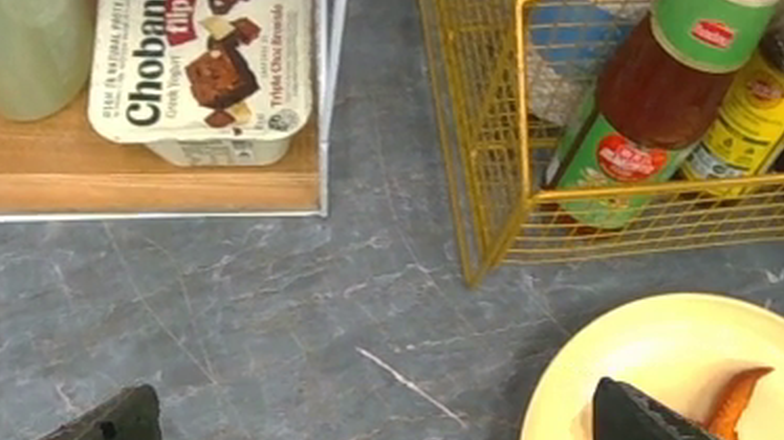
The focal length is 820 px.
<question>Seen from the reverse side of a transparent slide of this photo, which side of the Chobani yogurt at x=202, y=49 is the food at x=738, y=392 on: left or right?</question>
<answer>Left</answer>
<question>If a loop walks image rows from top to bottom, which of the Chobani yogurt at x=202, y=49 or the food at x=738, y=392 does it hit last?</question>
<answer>The food</answer>
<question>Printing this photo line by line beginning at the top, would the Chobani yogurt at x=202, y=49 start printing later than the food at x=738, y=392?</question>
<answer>No</answer>
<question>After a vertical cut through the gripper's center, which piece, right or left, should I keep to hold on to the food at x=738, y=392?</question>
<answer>Right</answer>
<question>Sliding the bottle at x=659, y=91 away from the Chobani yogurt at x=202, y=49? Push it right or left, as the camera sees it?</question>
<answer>Right</answer>
